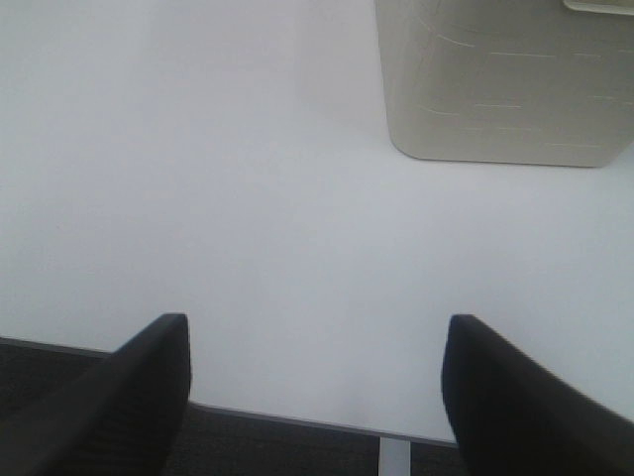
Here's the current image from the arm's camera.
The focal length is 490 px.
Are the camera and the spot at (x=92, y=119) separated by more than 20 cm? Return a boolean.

True

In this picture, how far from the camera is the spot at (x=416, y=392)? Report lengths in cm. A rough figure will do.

32 cm.

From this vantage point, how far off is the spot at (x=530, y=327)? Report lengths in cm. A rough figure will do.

35 cm.

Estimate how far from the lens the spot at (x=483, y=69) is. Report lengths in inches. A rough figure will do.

13 in.

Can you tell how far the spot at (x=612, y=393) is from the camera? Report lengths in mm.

320 mm.

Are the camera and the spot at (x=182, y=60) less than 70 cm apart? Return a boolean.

True

